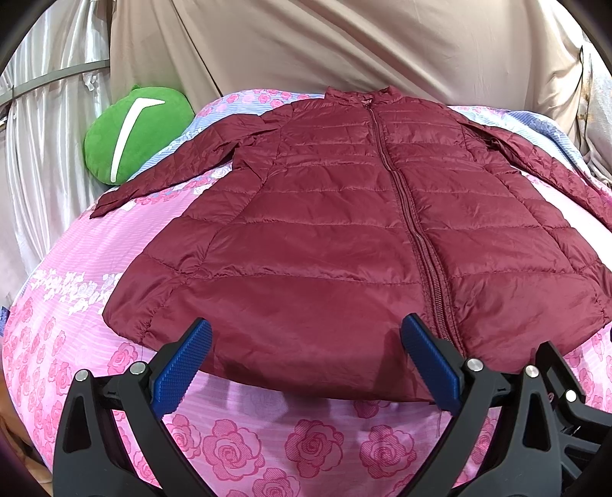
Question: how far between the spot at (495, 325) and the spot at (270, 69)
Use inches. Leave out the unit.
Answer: 26.5

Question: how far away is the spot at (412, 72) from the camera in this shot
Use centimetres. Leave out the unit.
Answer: 42.5

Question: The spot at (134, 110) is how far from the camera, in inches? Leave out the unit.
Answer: 16.8

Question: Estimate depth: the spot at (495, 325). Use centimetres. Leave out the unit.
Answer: 10.6

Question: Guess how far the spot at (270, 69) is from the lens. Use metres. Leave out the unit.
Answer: 0.475

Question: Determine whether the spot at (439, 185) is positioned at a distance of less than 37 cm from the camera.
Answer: yes

